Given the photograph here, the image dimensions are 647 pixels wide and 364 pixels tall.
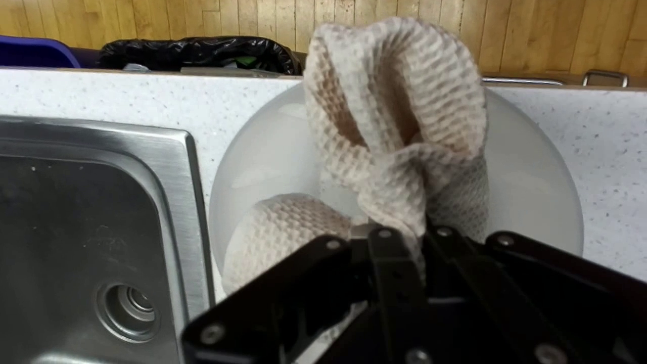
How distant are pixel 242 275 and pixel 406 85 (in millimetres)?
111

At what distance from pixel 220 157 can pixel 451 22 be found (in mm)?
886

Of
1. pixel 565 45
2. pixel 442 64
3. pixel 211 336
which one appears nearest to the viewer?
pixel 211 336

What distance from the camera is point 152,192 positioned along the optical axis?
0.317 m

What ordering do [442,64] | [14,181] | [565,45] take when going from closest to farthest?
[442,64]
[14,181]
[565,45]

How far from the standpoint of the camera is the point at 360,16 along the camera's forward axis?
3.326 ft

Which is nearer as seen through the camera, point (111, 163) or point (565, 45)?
point (111, 163)

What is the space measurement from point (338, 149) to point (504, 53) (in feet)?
3.263

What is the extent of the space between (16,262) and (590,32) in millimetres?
1256

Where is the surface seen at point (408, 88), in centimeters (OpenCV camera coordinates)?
(3.4, -3.9, 15.4)

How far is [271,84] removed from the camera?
0.272 m

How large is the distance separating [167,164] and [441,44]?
9.35 inches

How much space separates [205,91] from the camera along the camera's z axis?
283 millimetres

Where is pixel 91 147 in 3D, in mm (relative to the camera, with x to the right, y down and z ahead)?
(-198, -30, 313)

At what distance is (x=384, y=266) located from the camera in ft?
0.338

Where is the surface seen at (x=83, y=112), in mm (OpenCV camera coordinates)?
(-202, -58, 310)

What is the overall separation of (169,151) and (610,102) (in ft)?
1.032

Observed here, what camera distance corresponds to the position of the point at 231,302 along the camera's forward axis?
96 millimetres

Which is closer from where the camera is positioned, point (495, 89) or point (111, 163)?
point (495, 89)

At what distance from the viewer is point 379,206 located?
0.147m

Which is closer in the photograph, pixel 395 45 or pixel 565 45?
pixel 395 45

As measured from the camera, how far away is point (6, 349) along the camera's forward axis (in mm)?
537

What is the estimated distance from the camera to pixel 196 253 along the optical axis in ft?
1.066
